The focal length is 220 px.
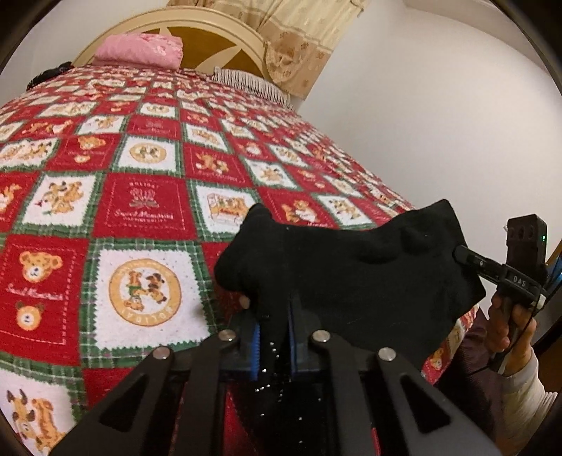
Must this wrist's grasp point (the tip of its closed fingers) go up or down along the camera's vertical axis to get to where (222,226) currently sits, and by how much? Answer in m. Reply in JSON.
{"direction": "up", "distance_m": 0.048}

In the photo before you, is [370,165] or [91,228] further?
[370,165]

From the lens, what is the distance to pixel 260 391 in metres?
0.09

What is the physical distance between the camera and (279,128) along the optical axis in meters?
0.63

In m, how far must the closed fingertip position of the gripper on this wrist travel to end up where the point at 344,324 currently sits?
0.06

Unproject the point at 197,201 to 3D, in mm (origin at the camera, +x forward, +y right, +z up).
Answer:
(209, -78, 39)

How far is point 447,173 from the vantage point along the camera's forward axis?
1.11 metres

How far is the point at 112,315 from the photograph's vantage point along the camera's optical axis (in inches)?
3.75

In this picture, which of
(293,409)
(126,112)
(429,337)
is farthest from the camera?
(126,112)

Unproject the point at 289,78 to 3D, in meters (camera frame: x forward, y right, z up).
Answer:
(1.454, 0.131, 1.369)

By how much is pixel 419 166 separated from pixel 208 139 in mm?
1576

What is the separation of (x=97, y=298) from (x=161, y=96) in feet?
1.74

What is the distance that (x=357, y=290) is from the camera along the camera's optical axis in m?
0.16

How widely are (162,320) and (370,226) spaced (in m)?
0.30

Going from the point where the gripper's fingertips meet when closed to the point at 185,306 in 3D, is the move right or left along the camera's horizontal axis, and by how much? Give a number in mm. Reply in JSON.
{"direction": "left", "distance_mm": 58}

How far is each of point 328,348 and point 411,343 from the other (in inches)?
5.15

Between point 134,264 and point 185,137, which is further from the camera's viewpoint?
point 185,137

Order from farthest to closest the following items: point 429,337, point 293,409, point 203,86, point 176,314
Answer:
point 203,86, point 429,337, point 176,314, point 293,409

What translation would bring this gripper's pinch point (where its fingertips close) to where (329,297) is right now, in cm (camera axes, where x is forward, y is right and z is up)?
(1.8, 4.0, -0.8)

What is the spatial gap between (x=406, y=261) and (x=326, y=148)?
70.7 cm

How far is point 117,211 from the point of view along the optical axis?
0.15 metres

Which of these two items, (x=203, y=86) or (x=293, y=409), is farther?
(x=203, y=86)

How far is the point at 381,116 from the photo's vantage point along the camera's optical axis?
4.808 feet

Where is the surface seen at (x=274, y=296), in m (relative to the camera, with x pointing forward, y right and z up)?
(0.102, 0.000, -0.027)

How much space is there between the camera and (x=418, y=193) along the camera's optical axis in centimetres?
130.4

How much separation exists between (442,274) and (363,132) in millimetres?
1873

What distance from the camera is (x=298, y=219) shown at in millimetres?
267
